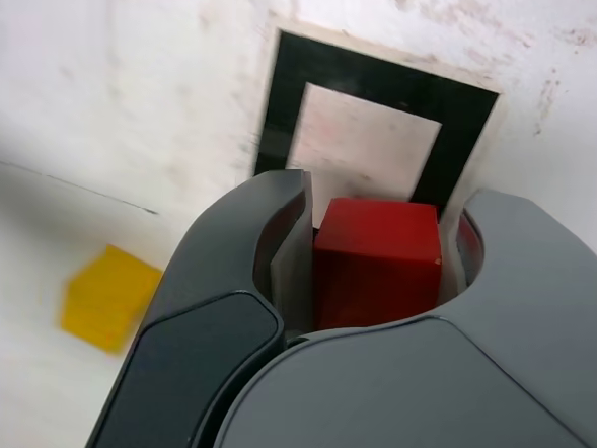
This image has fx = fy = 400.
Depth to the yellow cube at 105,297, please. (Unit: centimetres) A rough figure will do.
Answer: 22 centimetres
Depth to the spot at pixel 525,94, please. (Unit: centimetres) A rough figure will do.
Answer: 16 centimetres
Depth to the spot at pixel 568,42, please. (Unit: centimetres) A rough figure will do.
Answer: 15 centimetres
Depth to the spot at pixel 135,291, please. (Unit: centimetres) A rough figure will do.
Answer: 23 centimetres
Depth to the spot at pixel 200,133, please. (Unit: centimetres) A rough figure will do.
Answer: 20 centimetres
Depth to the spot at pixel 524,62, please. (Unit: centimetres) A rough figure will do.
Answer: 16 centimetres
